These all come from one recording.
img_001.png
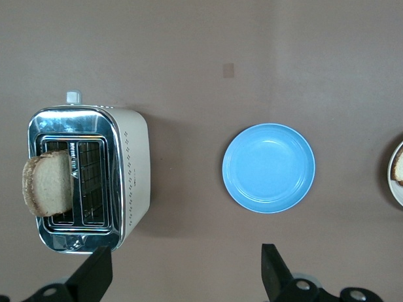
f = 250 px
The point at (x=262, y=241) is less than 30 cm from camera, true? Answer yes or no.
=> No
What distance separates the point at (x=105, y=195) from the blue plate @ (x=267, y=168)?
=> 33.9 cm
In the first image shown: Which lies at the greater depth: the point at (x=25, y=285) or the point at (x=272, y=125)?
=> The point at (x=25, y=285)
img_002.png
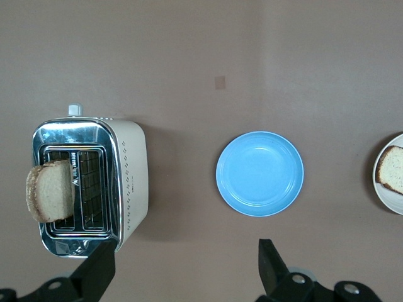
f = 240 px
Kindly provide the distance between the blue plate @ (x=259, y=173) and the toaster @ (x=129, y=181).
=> 29.2 cm
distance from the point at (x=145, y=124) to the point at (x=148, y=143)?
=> 4.5 cm
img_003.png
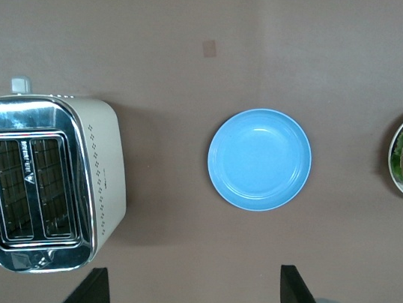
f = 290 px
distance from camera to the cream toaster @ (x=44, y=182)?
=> 40.5 cm
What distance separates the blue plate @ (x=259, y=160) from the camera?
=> 56.2 cm
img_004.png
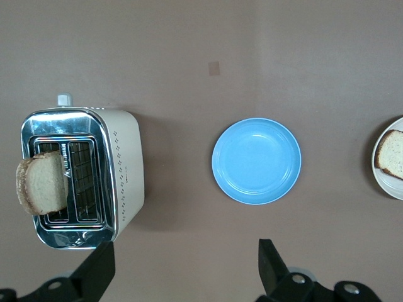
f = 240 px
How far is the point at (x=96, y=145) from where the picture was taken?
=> 39.7 cm
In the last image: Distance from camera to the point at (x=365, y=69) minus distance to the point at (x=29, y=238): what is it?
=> -10.2 cm
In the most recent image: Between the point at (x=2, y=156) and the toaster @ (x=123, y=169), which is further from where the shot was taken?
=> The point at (x=2, y=156)
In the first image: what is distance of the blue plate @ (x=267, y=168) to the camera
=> 55.8 cm
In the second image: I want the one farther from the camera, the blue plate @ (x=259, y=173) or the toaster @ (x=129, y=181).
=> The blue plate
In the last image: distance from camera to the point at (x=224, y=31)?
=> 52.6 cm
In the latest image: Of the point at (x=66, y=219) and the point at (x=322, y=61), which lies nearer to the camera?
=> The point at (x=66, y=219)
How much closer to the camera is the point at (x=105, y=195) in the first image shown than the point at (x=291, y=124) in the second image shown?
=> 14.9 cm
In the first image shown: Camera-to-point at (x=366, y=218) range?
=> 56.5 cm
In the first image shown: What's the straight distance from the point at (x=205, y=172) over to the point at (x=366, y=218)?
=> 38.1 cm
